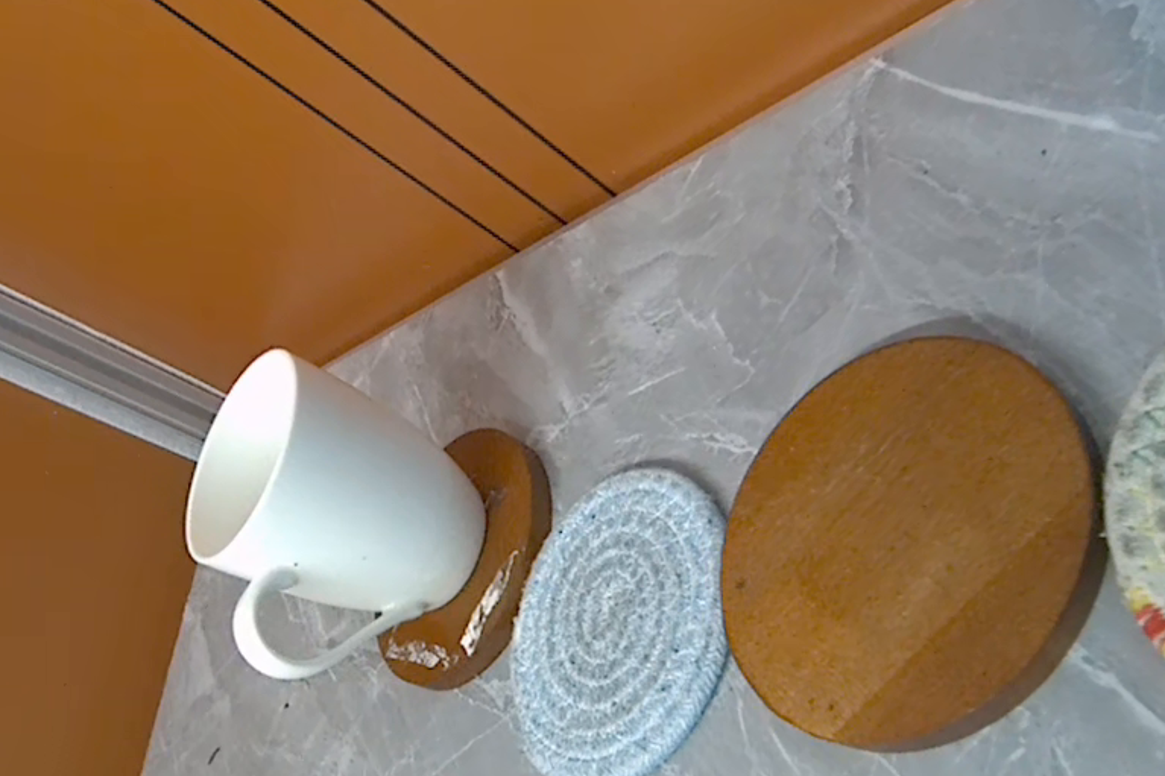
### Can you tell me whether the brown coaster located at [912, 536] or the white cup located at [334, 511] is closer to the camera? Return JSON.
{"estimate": "brown coaster"}

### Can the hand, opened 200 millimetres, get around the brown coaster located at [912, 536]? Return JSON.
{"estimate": true}

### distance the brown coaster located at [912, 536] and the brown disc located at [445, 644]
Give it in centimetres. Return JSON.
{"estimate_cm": 20.4}

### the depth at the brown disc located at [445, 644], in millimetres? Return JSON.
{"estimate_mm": 420}

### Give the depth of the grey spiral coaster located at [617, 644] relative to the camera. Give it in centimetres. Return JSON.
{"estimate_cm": 35.2}

